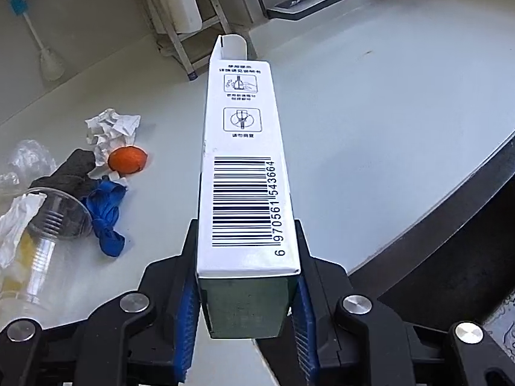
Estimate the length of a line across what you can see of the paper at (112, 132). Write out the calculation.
Real size ≈ 6.1 cm
Opposite edges: (91, 144), (140, 118)
Apparent size = sqrt((140 - 91)^2 + (144 - 118)^2) = 55 px
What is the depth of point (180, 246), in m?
0.257
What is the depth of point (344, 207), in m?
0.234
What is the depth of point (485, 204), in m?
0.190
